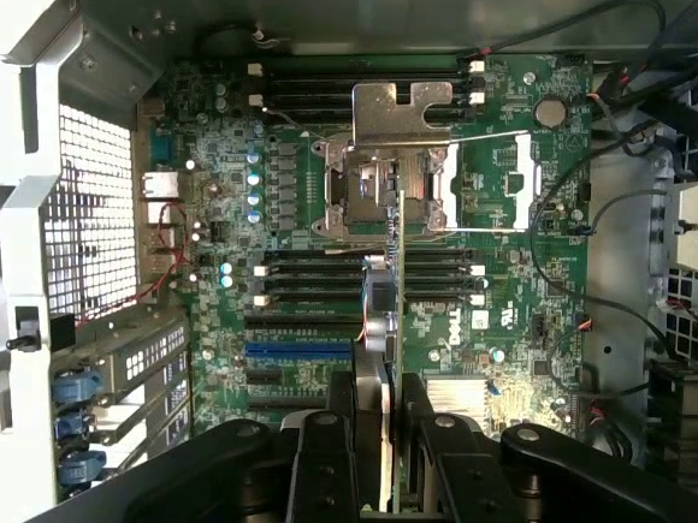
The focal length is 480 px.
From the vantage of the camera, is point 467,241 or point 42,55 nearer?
point 42,55

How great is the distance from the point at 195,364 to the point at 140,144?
0.526ft

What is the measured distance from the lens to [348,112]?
32.6 cm

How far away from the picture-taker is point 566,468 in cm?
9.2

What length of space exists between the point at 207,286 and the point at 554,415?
0.873 ft

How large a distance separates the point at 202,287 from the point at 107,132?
0.404ft

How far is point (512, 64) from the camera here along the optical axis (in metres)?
0.323

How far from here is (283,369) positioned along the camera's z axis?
0.344 metres

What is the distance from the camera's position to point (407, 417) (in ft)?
0.406

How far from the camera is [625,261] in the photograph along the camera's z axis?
34.5cm

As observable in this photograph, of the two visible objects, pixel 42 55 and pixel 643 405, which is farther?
pixel 643 405

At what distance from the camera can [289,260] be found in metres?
0.334

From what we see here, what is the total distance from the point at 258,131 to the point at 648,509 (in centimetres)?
29.7

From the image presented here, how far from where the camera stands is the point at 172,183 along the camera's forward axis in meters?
0.304

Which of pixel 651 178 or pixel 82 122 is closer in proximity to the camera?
pixel 82 122

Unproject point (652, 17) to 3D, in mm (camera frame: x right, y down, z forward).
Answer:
(172, -139, 269)

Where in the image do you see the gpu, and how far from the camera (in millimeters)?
[384,314], 152 millimeters

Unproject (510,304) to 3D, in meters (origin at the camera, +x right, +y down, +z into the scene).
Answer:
(0.114, 0.031, 0.336)

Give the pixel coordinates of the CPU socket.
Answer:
(382, 195)
